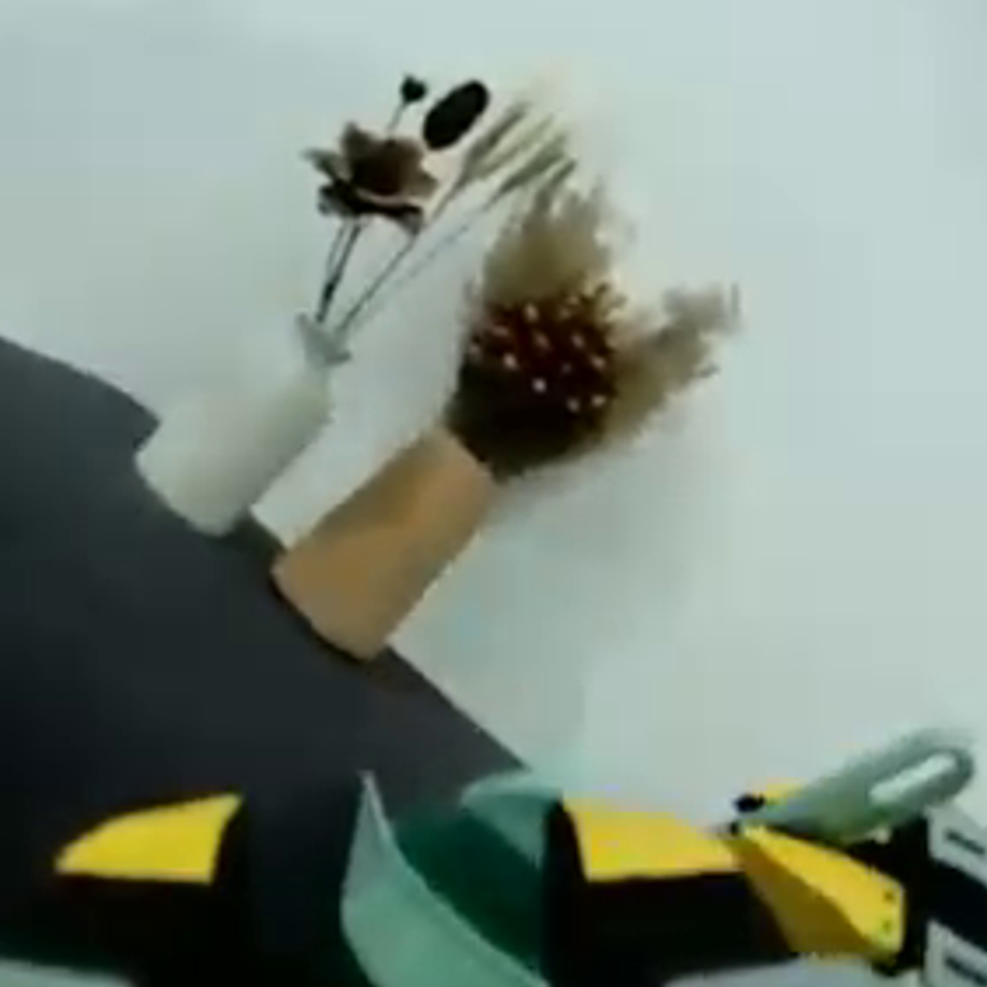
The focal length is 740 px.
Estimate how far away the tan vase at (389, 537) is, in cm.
44.4
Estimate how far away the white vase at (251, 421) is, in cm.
43.9
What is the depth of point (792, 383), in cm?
57.6
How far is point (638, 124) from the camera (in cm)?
59.4
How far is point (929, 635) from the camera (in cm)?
55.8
